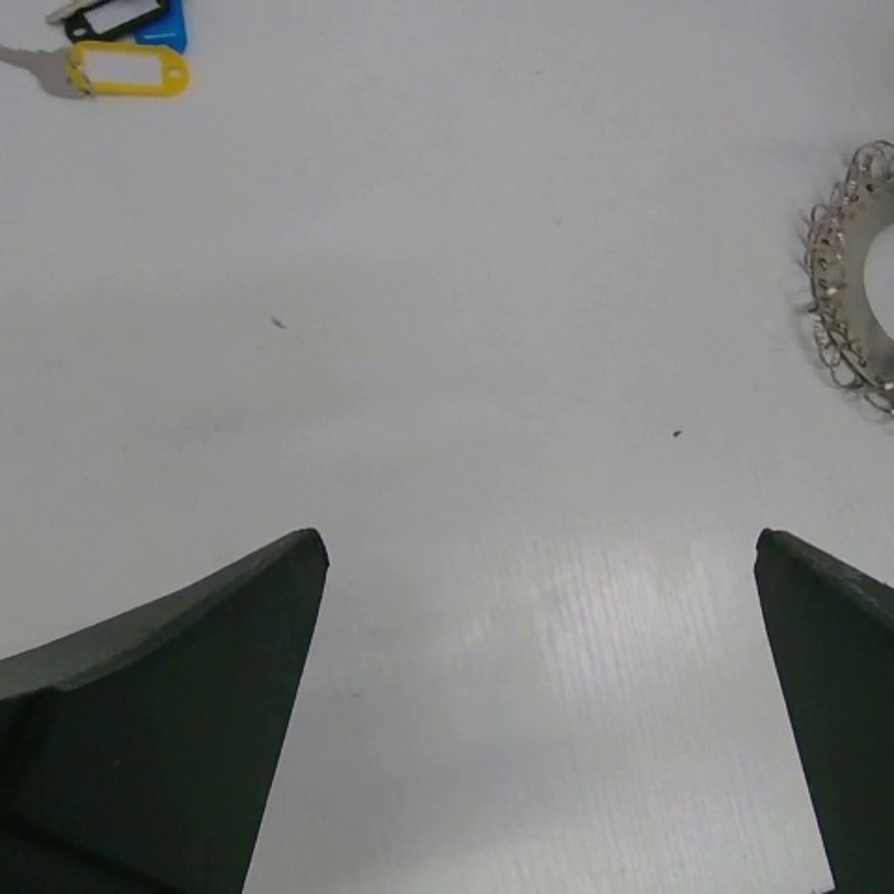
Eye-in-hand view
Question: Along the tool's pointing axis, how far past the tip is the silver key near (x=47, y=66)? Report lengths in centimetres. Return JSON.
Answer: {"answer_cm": 25.0}

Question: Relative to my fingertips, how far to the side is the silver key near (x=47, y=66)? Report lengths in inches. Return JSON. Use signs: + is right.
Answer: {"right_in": -8.5}

